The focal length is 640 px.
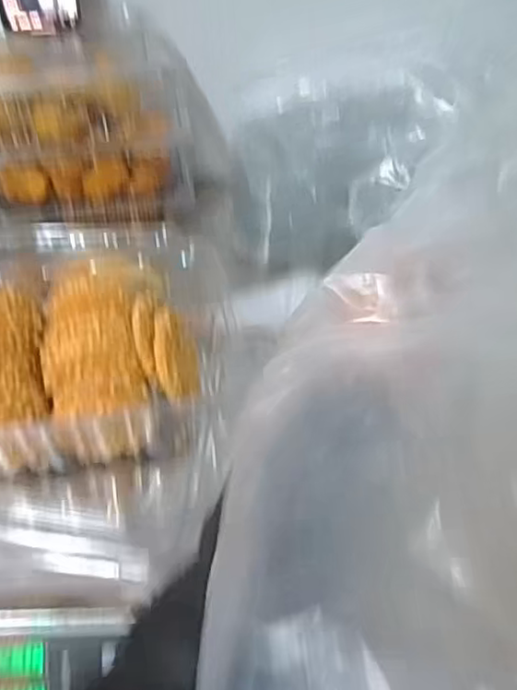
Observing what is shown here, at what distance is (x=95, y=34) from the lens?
0.666 metres

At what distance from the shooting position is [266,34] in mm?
869

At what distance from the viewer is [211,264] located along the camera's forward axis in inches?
33.47

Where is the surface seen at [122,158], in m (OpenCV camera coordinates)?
(-0.148, -0.200, 0.682)

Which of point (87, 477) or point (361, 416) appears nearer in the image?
point (361, 416)

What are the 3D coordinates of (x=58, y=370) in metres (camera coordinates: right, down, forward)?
(-0.142, 0.018, 0.444)

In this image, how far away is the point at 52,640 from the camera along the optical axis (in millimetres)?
425

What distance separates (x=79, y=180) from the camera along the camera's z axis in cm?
69.7

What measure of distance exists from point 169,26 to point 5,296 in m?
0.537

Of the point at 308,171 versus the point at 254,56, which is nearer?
the point at 308,171

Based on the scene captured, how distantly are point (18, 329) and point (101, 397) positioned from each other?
0.089 meters

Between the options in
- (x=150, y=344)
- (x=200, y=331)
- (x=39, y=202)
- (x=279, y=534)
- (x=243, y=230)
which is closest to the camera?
(x=279, y=534)

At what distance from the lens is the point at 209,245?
2.769 feet

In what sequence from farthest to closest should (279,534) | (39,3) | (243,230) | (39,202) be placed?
(243,230), (39,202), (39,3), (279,534)

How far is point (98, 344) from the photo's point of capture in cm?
45.1

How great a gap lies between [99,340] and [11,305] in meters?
0.076

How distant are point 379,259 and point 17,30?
52.8 centimetres

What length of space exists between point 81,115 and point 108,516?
0.395 meters

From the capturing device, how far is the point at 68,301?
47.8cm

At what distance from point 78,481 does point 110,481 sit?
2.5cm

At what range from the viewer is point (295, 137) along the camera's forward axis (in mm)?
748

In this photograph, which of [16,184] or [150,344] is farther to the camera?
[16,184]

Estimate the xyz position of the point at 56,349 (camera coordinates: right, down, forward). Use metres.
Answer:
(-0.145, 0.003, 0.448)
